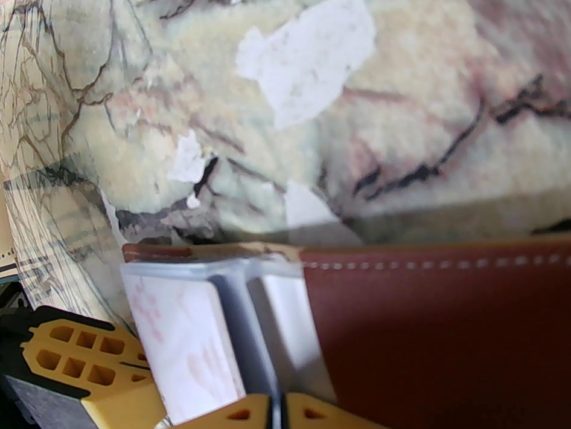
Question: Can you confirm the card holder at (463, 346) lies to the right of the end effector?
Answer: Yes.

